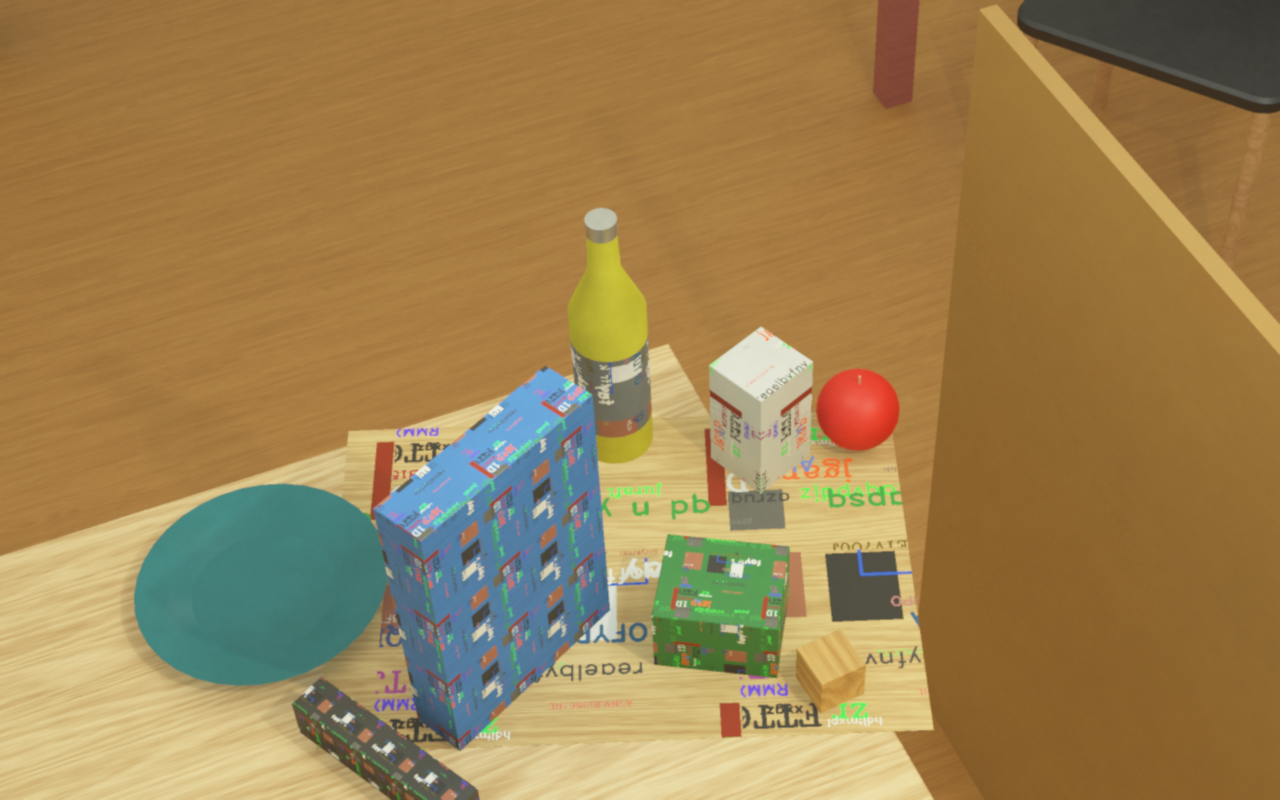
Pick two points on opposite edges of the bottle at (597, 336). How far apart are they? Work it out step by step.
Physical size ≈ 7.4 cm
Edges: (570, 338), (647, 333)
Size in the image = sqrt((647 - 570)^2 + (338 - 333)^2) = 77 px
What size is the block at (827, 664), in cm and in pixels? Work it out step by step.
Physical size ≈ 6.2 cm
Edges: (816, 639), (844, 701)
Size in the image = sqrt((844 - 816)^2 + (701 - 639)^2) = 68 px
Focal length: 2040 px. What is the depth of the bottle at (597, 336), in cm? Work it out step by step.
Depth = focal length * physical size / size in the image = 2040 * 7.4 / 77 = 196.1 cm
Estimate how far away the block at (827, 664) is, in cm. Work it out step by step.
Depth = focal length * physical size / size in the image = 2040 * 6.2 / 68 = 186.0 cm
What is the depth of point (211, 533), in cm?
202.4
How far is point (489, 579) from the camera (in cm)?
174.3
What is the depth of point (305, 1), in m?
4.042
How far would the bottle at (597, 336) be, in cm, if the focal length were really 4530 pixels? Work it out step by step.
Depth = focal length * physical size / size in the image = 4530 * 7.4 / 77 = 435.4 cm
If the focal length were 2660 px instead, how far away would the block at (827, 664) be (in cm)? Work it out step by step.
Depth = focal length * physical size / size in the image = 2660 * 6.2 / 68 = 242.5 cm
